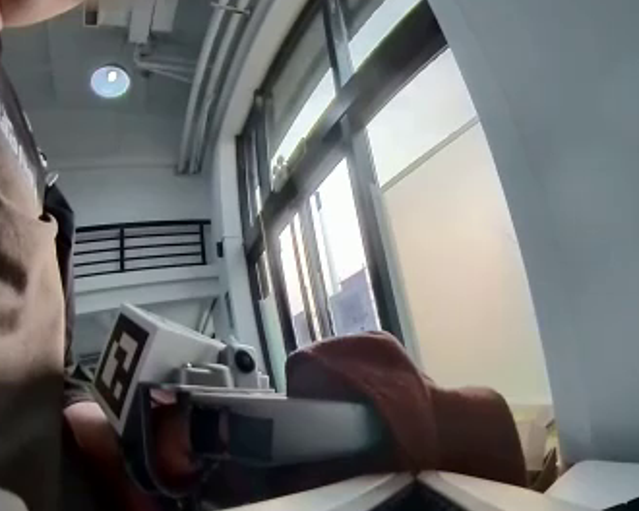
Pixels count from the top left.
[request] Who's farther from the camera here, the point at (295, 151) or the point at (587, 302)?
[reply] Comparing how far the point at (295, 151) and the point at (587, 302) are from the camera, the farther is the point at (295, 151).
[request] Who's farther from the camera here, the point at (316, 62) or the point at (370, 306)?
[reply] Comparing how far the point at (316, 62) and the point at (370, 306) are from the camera, the farther is the point at (316, 62).
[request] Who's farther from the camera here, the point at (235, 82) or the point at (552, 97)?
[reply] Comparing how far the point at (235, 82) and the point at (552, 97) are from the camera, the farther is the point at (235, 82).
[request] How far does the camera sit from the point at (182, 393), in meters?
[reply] In camera coordinates, the point at (182, 393) has a depth of 0.14 m.
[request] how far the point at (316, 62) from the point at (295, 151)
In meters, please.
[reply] A straight line from the point at (316, 62) to the point at (295, 151) would be 1.09 m long.
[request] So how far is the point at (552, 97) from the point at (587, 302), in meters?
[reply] The segment joining the point at (552, 97) and the point at (587, 302) has a length of 0.53 m.
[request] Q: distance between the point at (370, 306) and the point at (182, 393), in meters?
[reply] The segment joining the point at (370, 306) and the point at (182, 393) has a length of 1.56 m.
